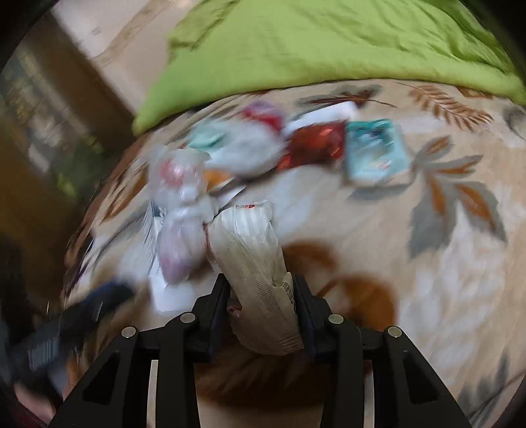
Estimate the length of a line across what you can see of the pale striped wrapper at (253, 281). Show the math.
Real size ≈ 3.4 cm
Opposite edges: (231, 288), (288, 272)
Apparent size = √((288 - 231)² + (288 - 272)²) = 59 px
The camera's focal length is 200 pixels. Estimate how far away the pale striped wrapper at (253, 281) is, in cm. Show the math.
Depth = focal length × real size / apparent size = 200 × 3.4 / 59 = 11.5 cm
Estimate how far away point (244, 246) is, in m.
0.116
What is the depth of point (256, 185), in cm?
20.1
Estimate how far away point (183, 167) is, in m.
0.140
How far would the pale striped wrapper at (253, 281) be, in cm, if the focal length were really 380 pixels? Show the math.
Depth = focal length × real size / apparent size = 380 × 3.4 / 59 = 21.9 cm
